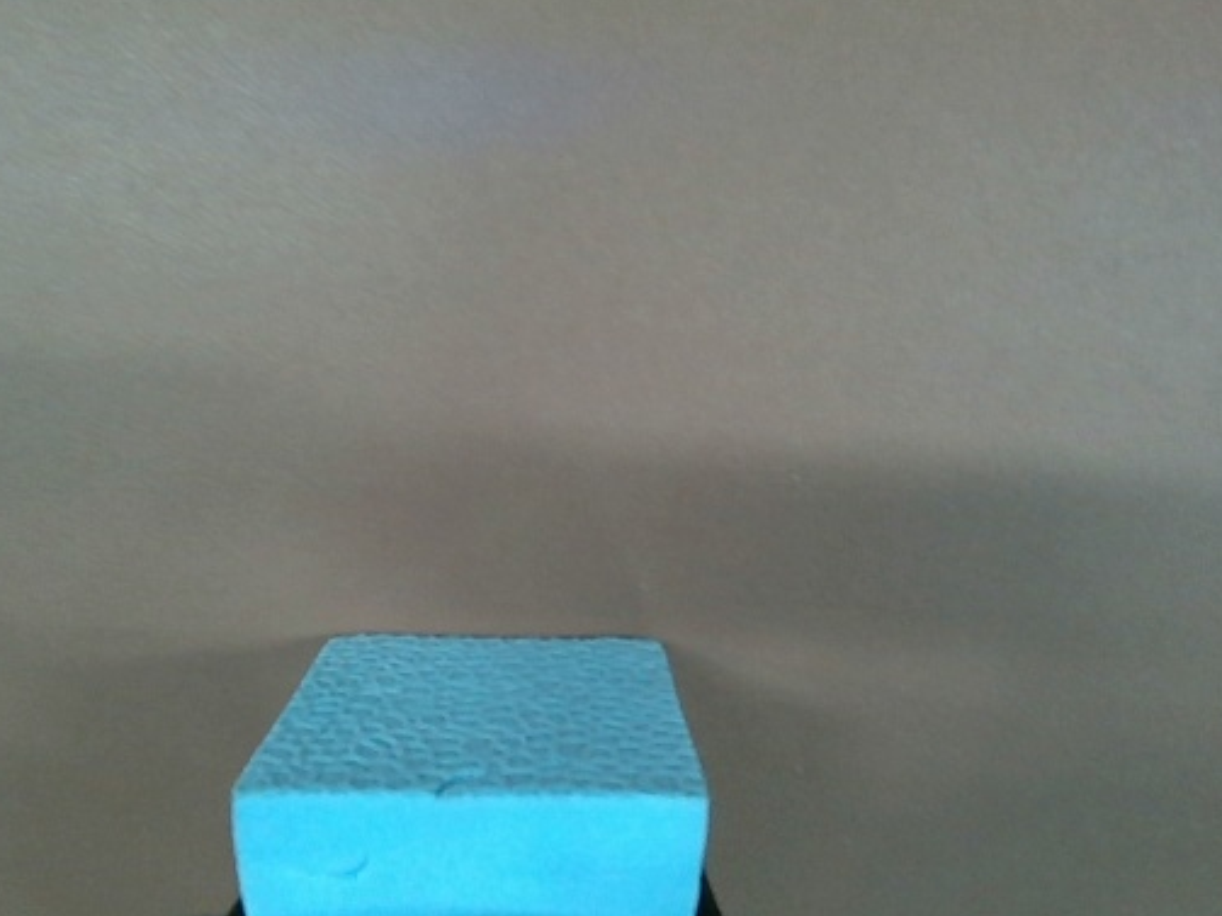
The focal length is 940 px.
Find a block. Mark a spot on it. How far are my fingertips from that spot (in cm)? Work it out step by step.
Where the fingertips would meet: at (495, 873), depth ~ 16.4 cm
Block: at (472, 812), depth ~ 11.4 cm
Forward = object depth - fingertip depth = 11.4 - 16.4 = -5.0 cm
Right of the fingertips ~ 0.1 cm
Down from the fingertips ~ -2.6 cm
Distance = sqrt(forward**2 + right**2 + down**2) = sqrt((-5.0)**2 + 0.1**2 + (-2.6)**2) = 5.6 cm
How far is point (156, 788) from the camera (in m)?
0.17
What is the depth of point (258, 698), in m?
0.17
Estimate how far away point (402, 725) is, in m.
0.13
